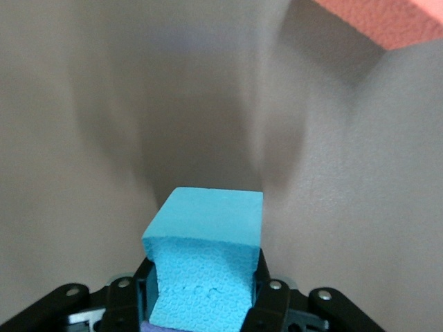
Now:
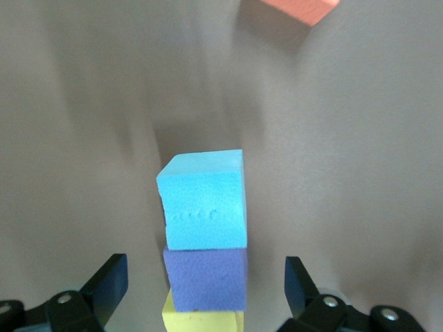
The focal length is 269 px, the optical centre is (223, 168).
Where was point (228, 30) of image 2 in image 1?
[267, 40]
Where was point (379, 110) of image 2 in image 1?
out of view
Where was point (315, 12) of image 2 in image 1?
[407, 35]
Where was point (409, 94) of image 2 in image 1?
out of view
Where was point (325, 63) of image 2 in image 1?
[396, 104]
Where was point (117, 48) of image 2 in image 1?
[115, 46]
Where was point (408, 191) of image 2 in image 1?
out of view
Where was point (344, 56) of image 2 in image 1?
[426, 97]
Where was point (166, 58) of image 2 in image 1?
[178, 68]
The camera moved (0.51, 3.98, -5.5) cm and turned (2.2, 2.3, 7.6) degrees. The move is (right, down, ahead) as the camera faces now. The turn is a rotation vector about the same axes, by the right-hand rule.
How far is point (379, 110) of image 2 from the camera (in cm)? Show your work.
In image 1: out of view, so can't triangulate
Estimated depth ≈ 21.3 cm
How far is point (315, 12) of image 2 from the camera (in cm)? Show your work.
In image 1: (407, 35)
Lens distortion: small
With the camera's turn undone = (407, 35) rotated by (-2.2, -2.3, -7.6) degrees = (371, 29)
Disparity in x = 371 − 315 = 56 px
Pixels from centre = 371 − 223 = 148 px
Depth = (focal length × move right − pixels from centre × move ahead) / disparity = (269 × 0.51 − 148 × (-5.5)) / 56 = (137.19 − (-814)) / 56 = 951.19 / 56 = 17.0 cm
